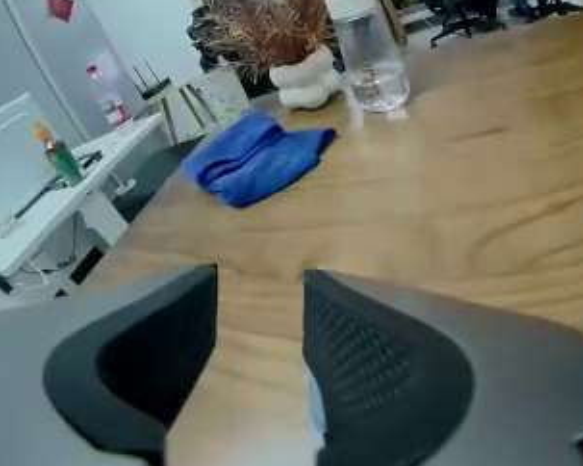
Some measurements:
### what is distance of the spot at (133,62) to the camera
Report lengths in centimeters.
173.8cm

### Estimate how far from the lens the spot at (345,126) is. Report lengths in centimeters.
36.9cm

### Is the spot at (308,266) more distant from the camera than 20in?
no

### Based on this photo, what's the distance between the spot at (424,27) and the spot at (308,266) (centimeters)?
337.1cm

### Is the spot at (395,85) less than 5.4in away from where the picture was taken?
no

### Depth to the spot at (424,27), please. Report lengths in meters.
2.439m

